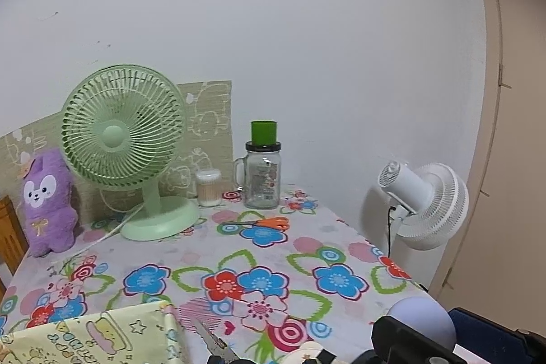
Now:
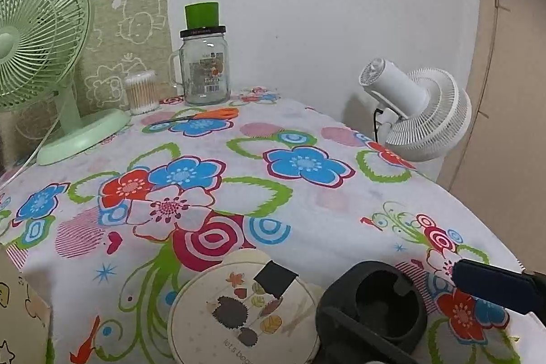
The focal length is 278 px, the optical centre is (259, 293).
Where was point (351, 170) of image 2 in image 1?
[366, 285]
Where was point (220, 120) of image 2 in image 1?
[277, 231]
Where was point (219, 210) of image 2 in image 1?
[291, 315]
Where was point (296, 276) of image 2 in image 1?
[335, 356]
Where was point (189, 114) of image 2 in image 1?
[251, 219]
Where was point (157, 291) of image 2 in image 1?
[264, 360]
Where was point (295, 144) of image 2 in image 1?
[332, 262]
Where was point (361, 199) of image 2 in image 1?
[371, 309]
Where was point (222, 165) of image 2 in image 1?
[287, 278]
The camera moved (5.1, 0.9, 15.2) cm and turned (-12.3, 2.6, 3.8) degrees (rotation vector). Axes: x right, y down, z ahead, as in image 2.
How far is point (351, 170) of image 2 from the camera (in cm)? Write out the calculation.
Same point in image 1: (366, 285)
Lens distortion: too large to triangulate
Depth: about 22.9 cm
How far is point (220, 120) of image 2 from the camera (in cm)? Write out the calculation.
Same point in image 1: (277, 231)
Lens distortion: too large to triangulate
Depth: about 31.3 cm
